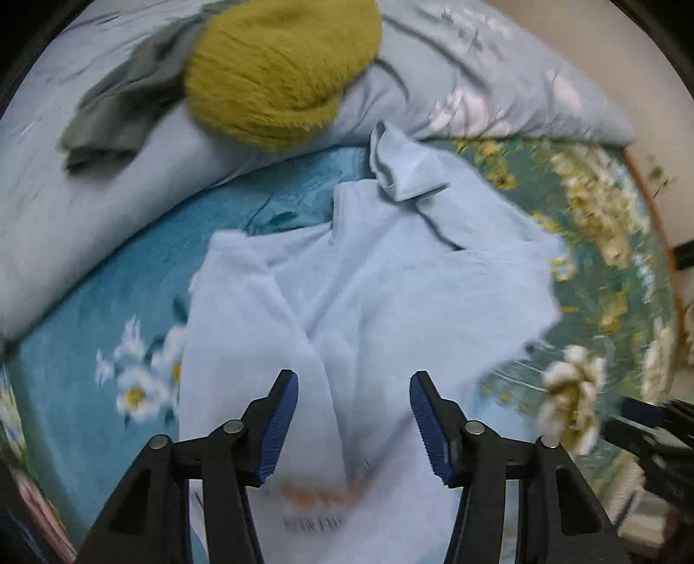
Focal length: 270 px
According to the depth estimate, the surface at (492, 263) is 206 mm from the camera.
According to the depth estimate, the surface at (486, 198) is 219 mm from the camera.
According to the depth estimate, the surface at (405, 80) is 184 mm from the camera.
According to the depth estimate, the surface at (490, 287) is 199 mm from the camera.
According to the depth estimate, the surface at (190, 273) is 174 mm from the camera.
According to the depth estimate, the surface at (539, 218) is 232 mm from the camera.
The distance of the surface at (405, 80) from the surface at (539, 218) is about 203 mm.
